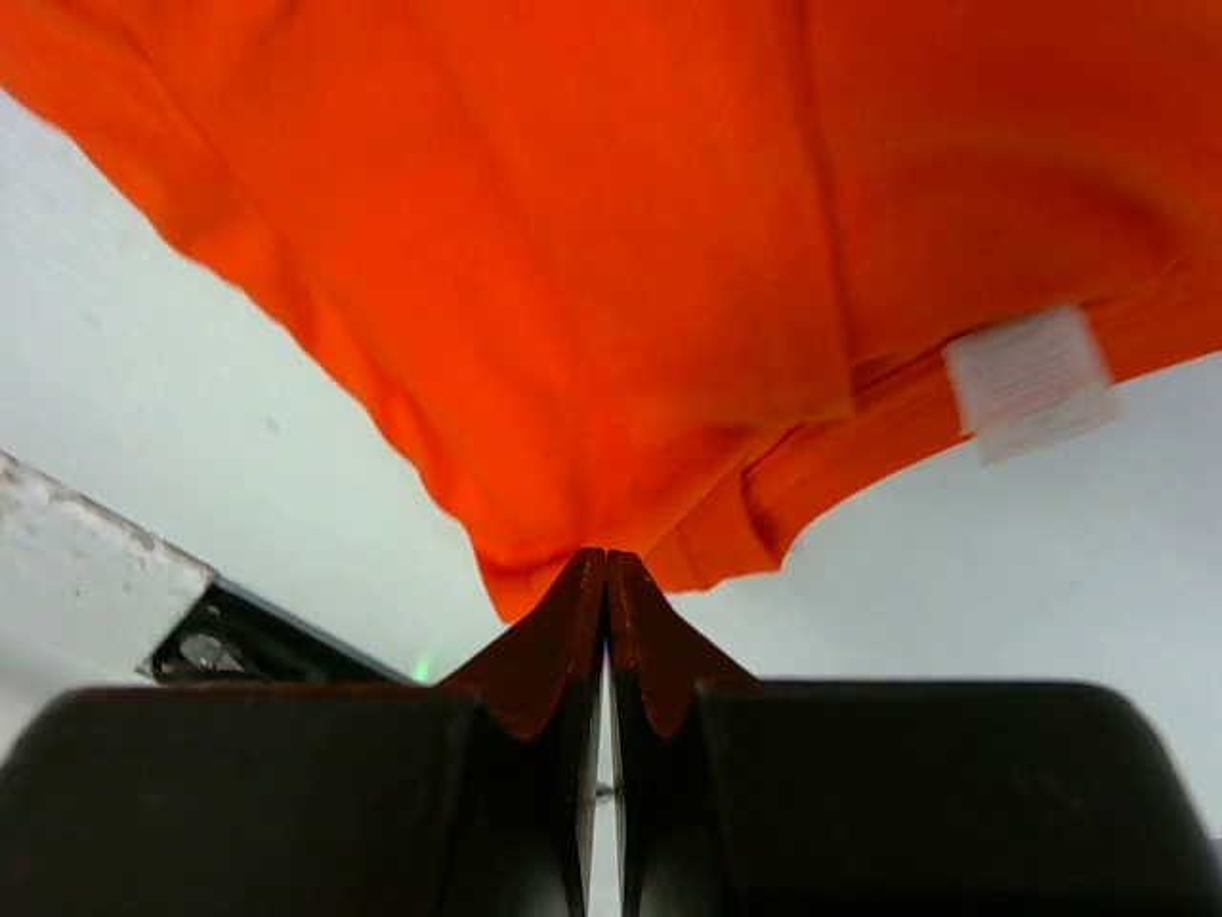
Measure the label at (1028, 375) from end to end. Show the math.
Actual size ≈ 2.6 cm
Edges: (1012, 323), (1051, 445)
Size in the image = √((1051 − 1012)² + (445 − 323)²) = 128 px
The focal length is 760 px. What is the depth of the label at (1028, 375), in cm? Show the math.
Distance = focal length × actual size / size in the image = 760 × 2.6 / 128 = 15.4 cm
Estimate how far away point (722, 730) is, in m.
0.032
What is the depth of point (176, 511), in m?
0.260
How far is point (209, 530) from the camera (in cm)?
26.5
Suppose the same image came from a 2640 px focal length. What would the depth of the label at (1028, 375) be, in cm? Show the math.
Distance = focal length × actual size / size in the image = 2640 × 2.6 / 128 = 53.6 cm
